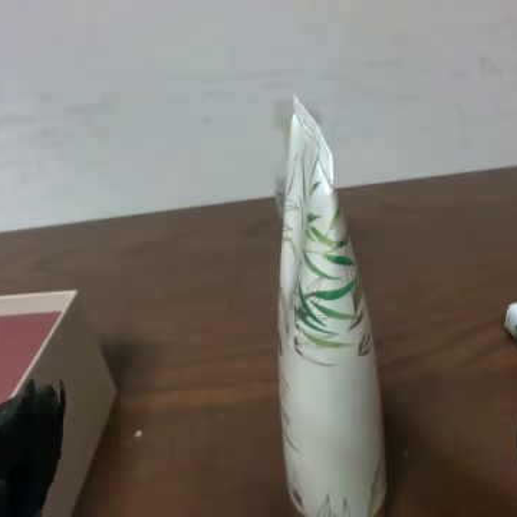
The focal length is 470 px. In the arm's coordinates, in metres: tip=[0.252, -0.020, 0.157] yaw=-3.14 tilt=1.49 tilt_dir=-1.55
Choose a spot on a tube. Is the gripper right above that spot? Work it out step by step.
Tube: at (328, 345)
Spot straight below the gripper: below the image
Error right in the image ≈ 0.008 m
Error up in the image ≈ 0.067 m
Image right, in the arm's axes = (cos(yaw), sin(yaw)) = (cos(-3.14), sin(-3.14)) = (-1.000, -0.002)
Image up, in the arm's axes = (-sin(yaw), cos(yaw)) = (0.002, -1.000)
Move = error right × image right + error up × image up = 0.008 × (-1.000, -0.002) + 0.067 × (0.002, -1.000) = (-0.008, -0.067) m
New position = tip + move = (0.252, -0.020) + (-0.008, -0.067) = (0.244, -0.087) m
Distance to move = √((-0.008)² + (-0.067)²) = 0.067 m
Lined up (within 0.02 m)? 0.067 ≥ 0.02, so no
